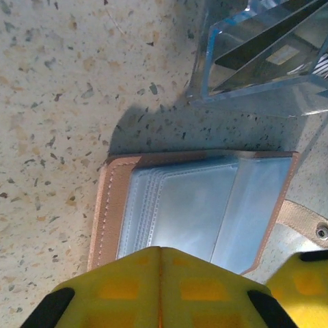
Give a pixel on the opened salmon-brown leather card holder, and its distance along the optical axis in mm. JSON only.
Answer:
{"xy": [190, 205], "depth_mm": 126}

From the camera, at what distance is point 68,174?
3.60 inches

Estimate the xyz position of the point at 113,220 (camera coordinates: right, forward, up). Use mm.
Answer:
(-20, 104, -22)

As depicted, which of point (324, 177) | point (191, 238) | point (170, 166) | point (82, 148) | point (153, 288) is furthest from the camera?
point (324, 177)

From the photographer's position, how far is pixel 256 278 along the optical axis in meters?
0.28

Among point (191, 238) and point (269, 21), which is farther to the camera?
point (191, 238)

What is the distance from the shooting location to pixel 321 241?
0.645 ft

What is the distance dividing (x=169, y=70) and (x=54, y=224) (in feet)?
0.24

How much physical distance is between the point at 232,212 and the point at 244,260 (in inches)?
2.47

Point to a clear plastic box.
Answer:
(279,60)

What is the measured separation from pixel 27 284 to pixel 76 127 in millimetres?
62

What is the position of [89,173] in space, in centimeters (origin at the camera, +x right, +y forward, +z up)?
(-2.8, 9.7, -0.3)

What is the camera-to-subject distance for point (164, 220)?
0.385 ft

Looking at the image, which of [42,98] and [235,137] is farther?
[235,137]

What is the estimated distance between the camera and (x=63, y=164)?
0.09 m

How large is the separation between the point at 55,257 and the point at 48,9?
0.276 ft

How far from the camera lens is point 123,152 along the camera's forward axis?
0.343ft

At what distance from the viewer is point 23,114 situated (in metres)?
0.07

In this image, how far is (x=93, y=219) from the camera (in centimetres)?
10.6
